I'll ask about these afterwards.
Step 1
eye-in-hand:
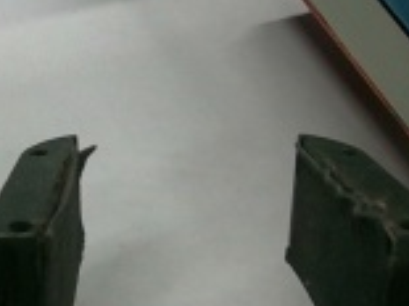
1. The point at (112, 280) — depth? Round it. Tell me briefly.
Maybe 13 cm.
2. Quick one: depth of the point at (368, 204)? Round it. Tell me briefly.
I'd say 8 cm.
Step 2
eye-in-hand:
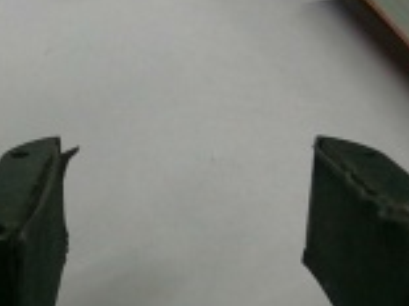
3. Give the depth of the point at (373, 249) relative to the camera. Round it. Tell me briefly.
Its depth is about 8 cm.
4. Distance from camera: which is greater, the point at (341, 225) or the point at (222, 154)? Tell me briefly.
The point at (222, 154) lies farther out.
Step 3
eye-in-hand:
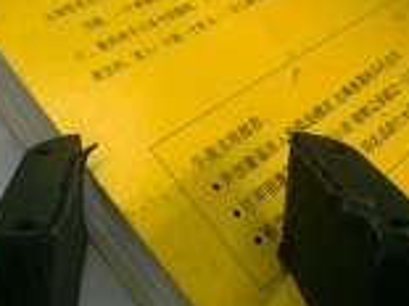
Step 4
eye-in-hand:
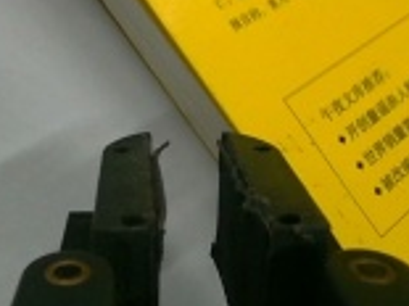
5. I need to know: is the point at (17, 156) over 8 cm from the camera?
yes
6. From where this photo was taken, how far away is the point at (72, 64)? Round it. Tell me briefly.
Maybe 13 cm.
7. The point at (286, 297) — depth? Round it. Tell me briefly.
Maybe 7 cm.
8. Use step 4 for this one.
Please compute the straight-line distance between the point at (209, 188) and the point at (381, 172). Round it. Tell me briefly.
Around 3 cm, point to point.
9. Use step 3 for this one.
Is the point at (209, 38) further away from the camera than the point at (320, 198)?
yes
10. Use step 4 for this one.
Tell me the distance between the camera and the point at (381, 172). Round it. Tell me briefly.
Approximately 12 cm.
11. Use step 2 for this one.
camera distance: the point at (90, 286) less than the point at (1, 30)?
yes
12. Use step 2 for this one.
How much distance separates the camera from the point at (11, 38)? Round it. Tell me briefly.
Roughly 17 cm from the viewpoint.
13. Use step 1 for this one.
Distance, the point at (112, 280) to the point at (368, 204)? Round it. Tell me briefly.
It's about 7 cm.
